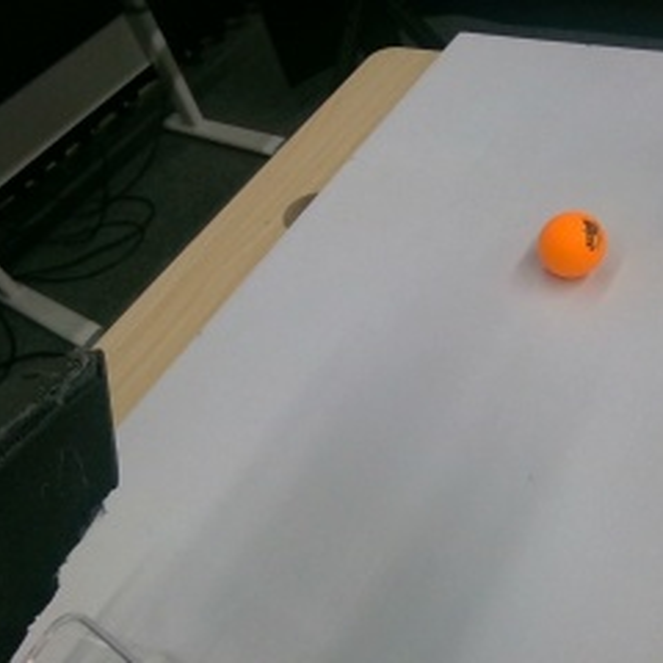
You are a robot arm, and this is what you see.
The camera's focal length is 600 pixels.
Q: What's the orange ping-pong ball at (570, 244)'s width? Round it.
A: My estimate is 4cm.
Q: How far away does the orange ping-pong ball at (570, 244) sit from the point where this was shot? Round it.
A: The orange ping-pong ball at (570, 244) sits about 35cm away.
